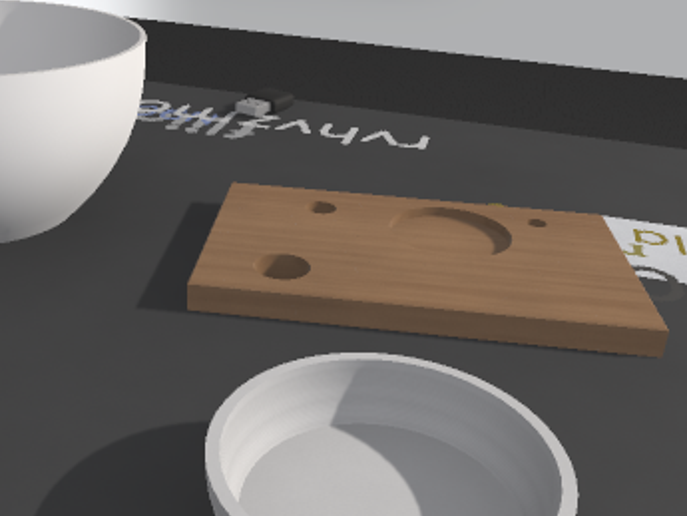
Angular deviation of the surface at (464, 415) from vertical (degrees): 16
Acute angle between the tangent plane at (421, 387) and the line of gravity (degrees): 10
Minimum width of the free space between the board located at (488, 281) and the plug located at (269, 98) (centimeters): 11
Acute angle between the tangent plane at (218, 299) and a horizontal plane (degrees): 90
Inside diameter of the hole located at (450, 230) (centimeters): 4
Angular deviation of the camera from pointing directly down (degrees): 64
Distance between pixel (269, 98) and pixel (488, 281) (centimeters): 20
